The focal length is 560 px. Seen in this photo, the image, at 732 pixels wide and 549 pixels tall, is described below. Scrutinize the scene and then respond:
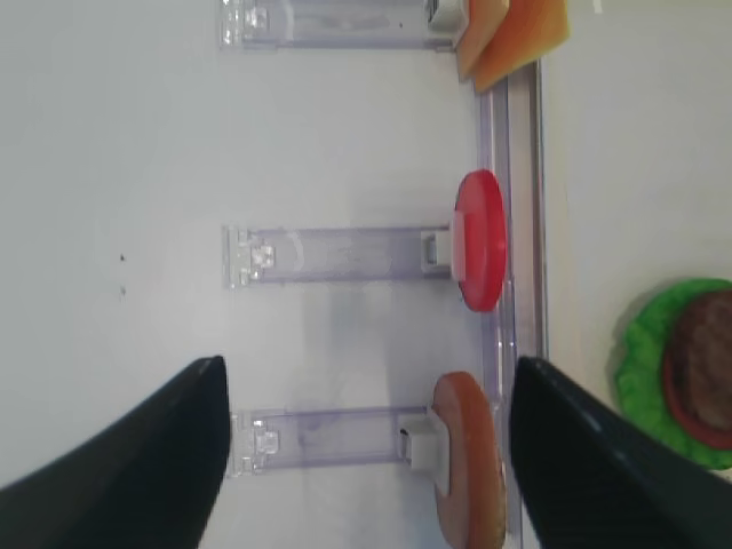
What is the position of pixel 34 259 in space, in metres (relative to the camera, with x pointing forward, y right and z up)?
(0.345, -0.203, -0.006)

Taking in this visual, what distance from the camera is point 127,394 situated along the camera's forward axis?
13.70 inches

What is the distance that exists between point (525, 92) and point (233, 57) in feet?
0.634

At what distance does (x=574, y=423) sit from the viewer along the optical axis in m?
0.091

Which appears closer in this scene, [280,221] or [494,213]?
[494,213]

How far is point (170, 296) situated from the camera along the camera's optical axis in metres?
0.352

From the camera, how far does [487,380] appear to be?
0.371m

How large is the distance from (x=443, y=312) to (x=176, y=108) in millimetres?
216

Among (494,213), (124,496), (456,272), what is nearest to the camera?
(124,496)

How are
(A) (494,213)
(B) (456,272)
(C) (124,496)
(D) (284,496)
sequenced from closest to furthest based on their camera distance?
(C) (124,496)
(A) (494,213)
(B) (456,272)
(D) (284,496)

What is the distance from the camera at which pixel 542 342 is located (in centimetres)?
37.4

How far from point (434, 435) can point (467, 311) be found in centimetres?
8.6

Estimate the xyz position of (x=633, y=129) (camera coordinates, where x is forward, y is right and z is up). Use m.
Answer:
(0.384, 0.181, 0.081)

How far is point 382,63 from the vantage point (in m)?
0.371

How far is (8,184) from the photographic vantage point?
34.6 centimetres

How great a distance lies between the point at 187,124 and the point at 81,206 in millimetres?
82

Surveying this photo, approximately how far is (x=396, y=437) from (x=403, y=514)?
0.049m

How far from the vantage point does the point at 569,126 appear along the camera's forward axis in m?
0.381

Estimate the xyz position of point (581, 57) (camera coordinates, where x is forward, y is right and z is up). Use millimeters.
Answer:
(384, 146, 130)

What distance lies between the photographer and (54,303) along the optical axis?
346 millimetres

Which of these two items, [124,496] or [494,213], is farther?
[494,213]

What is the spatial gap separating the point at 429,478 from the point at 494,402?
65mm

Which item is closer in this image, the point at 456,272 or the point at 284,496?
the point at 456,272
